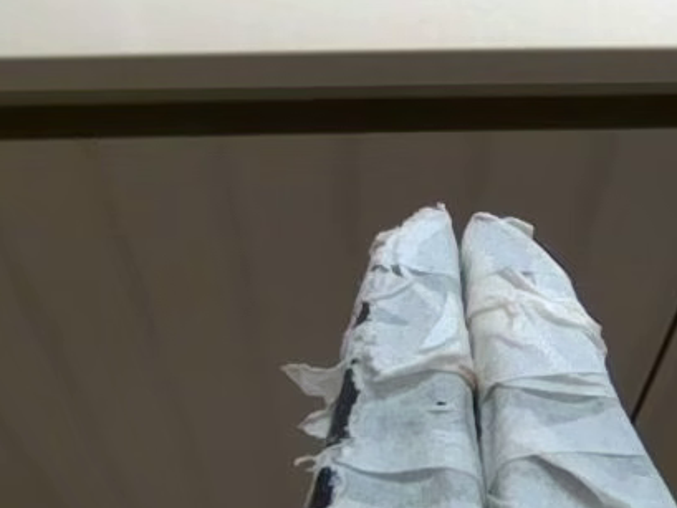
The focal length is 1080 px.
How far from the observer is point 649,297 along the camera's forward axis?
45.4cm

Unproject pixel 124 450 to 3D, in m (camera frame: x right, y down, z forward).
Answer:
(-0.114, 0.106, 0.578)

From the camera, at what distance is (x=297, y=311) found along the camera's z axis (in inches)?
18.20

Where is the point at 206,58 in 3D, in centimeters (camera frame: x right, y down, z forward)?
(-4.1, -6.1, 34.5)

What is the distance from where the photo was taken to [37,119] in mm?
374

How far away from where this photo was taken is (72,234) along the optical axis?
0.419m

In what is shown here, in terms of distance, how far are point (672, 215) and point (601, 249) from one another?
3.1 cm

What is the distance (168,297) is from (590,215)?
0.175 m

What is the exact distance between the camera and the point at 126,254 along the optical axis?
42.9 centimetres

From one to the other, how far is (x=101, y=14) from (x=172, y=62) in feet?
0.100

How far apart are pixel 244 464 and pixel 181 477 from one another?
0.040m

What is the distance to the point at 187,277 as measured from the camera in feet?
1.449

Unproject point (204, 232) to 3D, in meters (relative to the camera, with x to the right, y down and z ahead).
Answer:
(-0.051, -0.008, 0.418)

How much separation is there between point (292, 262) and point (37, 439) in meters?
0.215

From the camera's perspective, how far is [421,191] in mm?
395

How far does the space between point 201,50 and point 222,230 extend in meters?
0.090

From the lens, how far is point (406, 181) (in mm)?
390

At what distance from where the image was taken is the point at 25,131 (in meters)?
0.375
